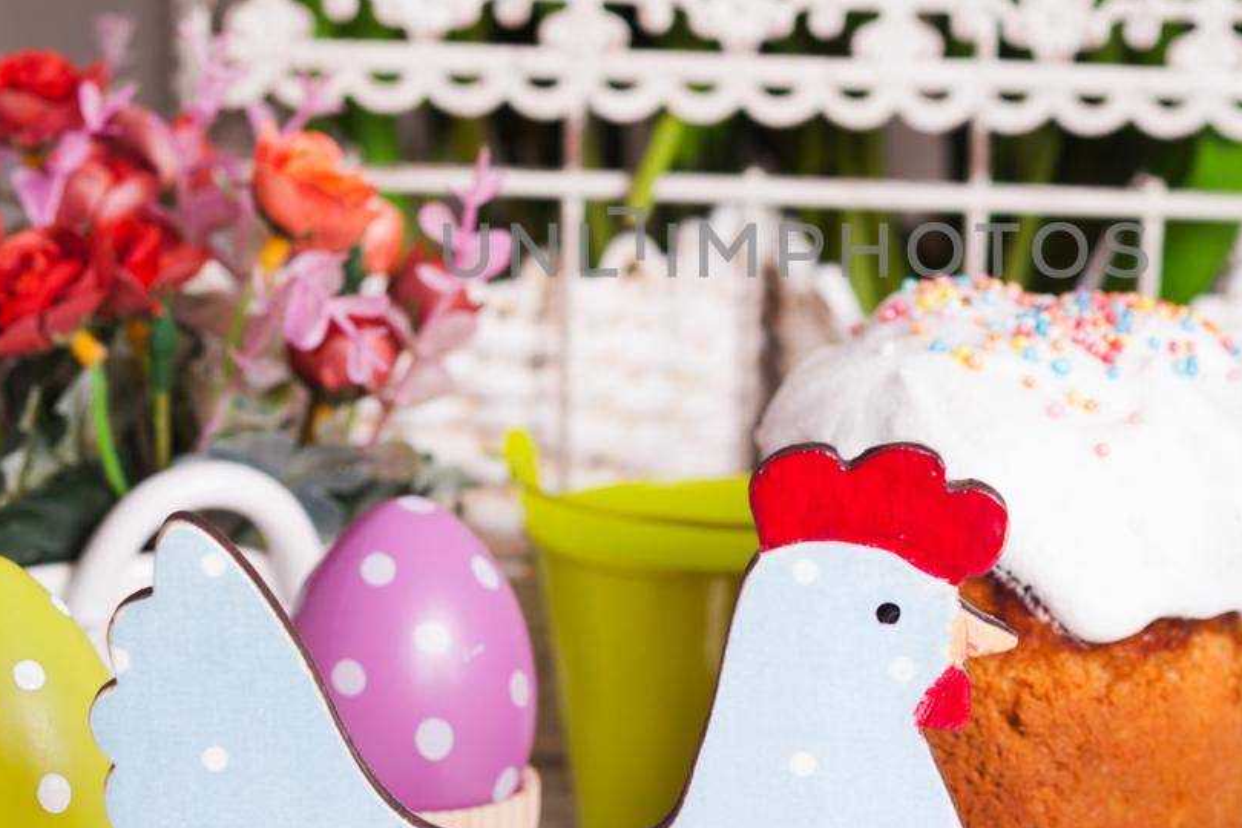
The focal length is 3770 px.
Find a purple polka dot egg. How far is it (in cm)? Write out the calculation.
Pixel: (423, 655)
Edge pixels: (371, 508), (474, 802)
Size in the image = √((474 − 371)² + (802 − 508)²) = 312 px
Actual size ≈ 5.8 cm
Distance from the camera = focal length × actual size ÷ size in the image = 3770 × 5.8 ÷ 312 = 70.1 cm
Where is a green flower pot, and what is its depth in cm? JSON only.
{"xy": [634, 629], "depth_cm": 76.6}
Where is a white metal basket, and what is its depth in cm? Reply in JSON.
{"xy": [805, 22], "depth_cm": 86.5}
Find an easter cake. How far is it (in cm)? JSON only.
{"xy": [1092, 623], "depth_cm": 68.8}
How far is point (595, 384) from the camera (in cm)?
84.9
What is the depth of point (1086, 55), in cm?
86.6
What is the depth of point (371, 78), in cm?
85.8
